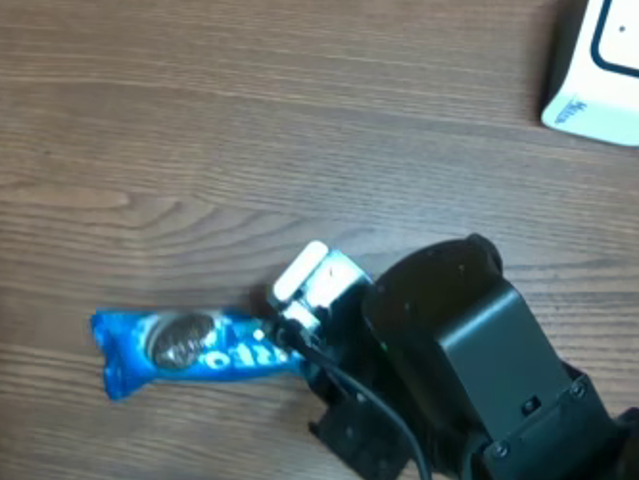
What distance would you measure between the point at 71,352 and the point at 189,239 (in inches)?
4.62

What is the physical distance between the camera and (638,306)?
1.556 ft

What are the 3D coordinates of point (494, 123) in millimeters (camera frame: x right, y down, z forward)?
(135, -91, 493)

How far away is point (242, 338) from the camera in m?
0.39

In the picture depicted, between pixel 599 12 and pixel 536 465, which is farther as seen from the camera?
pixel 599 12

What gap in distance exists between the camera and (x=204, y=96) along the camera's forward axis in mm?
482

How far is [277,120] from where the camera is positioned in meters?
0.48

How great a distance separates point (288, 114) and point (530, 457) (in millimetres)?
321

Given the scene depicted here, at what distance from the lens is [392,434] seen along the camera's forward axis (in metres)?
0.35

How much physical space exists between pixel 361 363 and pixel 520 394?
0.366 ft

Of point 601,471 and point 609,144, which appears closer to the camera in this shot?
point 601,471

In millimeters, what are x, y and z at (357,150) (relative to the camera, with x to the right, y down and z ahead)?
(29, -69, 482)

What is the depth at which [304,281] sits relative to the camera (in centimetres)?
33.3

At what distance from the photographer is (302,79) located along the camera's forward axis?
49.0 centimetres

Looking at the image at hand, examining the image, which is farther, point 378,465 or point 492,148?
point 492,148

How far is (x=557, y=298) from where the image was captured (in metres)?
0.47

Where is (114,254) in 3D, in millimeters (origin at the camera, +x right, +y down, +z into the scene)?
(-153, 11, 456)

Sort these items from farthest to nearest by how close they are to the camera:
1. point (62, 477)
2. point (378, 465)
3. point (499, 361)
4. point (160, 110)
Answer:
point (160, 110)
point (62, 477)
point (378, 465)
point (499, 361)

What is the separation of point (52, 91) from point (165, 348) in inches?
9.17

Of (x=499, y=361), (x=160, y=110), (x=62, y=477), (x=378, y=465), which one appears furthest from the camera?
(x=160, y=110)

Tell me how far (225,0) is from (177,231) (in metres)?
0.19

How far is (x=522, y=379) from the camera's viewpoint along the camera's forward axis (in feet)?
0.77
